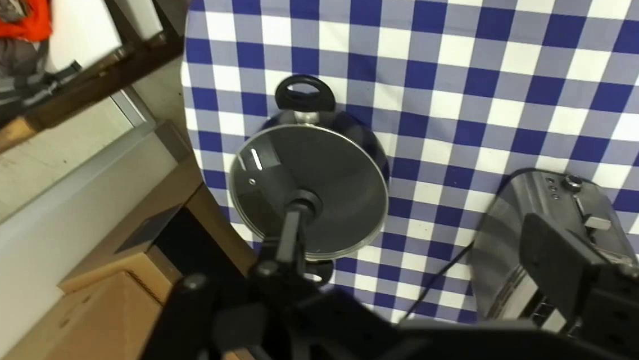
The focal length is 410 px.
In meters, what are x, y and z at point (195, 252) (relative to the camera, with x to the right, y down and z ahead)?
(-0.326, 0.193, 1.102)

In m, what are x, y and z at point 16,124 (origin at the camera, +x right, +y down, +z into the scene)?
(-0.635, -0.116, 0.891)

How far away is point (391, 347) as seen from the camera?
0.080 metres

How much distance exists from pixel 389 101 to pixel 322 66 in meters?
0.120

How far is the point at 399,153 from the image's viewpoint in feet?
2.280

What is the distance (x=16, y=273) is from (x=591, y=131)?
1375 millimetres

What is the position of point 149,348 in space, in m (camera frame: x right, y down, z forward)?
(-0.035, 0.034, 0.085)

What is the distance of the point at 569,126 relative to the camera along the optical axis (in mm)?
603

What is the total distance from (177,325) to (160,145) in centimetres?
180.3

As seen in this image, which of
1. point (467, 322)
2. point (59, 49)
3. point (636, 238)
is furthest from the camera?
point (59, 49)

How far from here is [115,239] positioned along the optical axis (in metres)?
1.238

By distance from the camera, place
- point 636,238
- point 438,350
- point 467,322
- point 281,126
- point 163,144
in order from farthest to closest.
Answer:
point 163,144 > point 467,322 > point 636,238 > point 281,126 > point 438,350

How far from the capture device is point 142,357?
84 mm

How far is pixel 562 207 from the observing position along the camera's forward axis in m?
0.566

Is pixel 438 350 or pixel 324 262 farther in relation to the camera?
pixel 324 262

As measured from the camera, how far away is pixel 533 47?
1.844 feet

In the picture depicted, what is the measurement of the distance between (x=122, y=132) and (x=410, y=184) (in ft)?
5.677

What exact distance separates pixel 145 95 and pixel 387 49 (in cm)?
155.4

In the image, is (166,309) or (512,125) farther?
(512,125)

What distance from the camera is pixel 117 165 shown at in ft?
5.050

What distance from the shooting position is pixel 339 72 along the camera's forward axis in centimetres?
64.9

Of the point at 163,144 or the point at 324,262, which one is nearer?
the point at 324,262

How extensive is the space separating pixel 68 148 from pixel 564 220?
2306 mm
